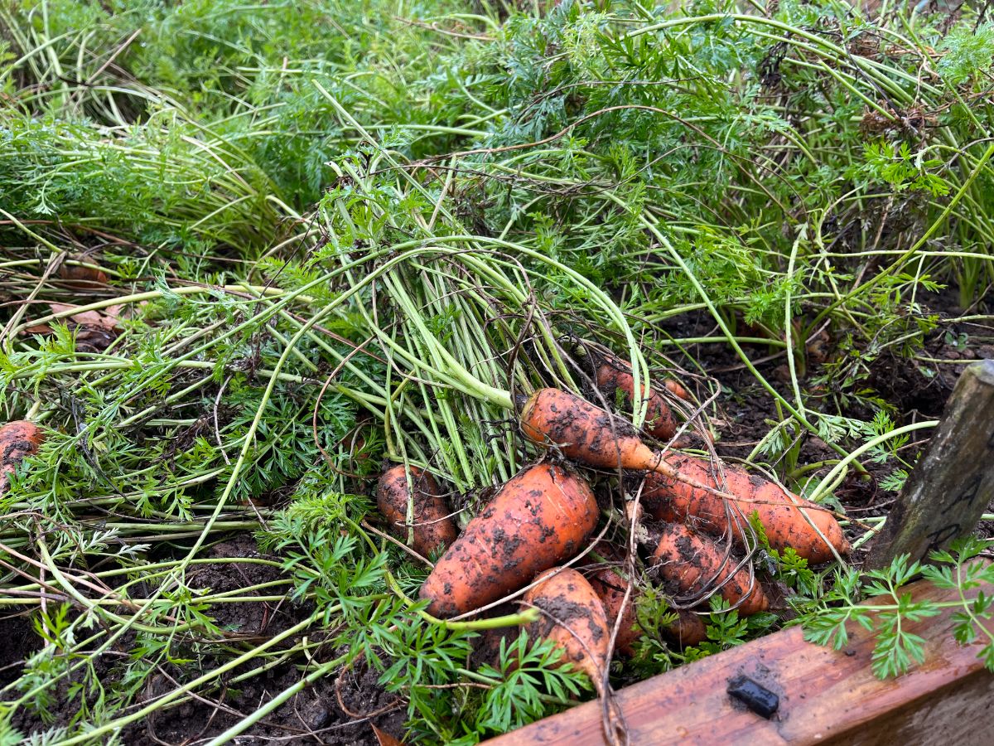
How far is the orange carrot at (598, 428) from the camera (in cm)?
49.7
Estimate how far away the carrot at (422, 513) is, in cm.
54.7
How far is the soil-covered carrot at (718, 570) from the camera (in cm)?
48.2
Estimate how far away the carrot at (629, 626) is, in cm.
47.8
